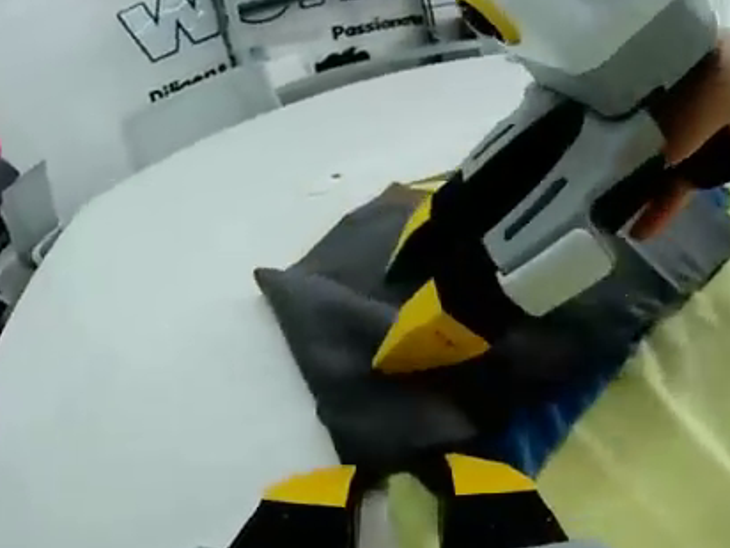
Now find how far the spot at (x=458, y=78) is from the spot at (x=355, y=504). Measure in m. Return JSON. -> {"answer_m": 0.771}
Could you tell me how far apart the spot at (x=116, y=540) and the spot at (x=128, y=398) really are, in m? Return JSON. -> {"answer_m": 0.091}
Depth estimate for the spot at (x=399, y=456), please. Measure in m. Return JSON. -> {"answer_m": 0.119}
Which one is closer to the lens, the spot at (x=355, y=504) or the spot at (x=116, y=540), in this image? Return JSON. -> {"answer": "spot at (x=355, y=504)"}
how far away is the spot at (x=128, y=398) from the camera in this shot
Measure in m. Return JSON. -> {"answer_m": 0.185}
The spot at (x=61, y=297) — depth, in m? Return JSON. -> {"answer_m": 0.335}
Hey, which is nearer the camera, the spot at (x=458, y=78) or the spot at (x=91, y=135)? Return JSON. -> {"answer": "spot at (x=458, y=78)"}
